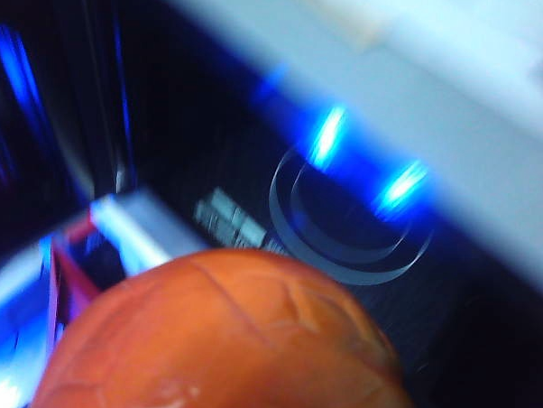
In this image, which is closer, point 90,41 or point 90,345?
point 90,345

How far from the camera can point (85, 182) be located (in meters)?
0.328

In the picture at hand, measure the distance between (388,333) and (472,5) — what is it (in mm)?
246

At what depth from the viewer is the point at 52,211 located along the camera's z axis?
0.330 m

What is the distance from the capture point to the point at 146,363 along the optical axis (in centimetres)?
6.3

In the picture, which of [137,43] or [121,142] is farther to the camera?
[121,142]

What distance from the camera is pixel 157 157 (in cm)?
36.2

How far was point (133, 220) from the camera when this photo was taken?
0.390 m

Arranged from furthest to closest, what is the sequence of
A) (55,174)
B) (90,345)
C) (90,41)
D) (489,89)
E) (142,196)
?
(142,196) > (55,174) > (90,41) > (489,89) > (90,345)

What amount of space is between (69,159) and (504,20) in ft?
0.938

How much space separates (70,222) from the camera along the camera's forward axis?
356mm

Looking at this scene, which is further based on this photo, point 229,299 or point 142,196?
point 142,196

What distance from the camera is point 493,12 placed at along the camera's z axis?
0.213 meters

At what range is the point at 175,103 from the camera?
324mm

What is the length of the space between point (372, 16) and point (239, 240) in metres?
0.217

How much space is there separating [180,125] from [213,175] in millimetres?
55

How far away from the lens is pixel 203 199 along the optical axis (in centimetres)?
36.7

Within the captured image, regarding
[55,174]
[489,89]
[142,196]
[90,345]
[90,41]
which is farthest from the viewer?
[142,196]

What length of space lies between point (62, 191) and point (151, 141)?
0.256 ft

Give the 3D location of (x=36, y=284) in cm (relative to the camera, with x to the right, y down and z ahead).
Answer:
(-20.6, 7.1, 36.3)

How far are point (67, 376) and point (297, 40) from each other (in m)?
0.148

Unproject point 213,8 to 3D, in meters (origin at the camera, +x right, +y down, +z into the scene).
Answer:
(-0.025, -0.082, 0.175)

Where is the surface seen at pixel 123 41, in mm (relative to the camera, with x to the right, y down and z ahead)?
(-86, -95, 241)
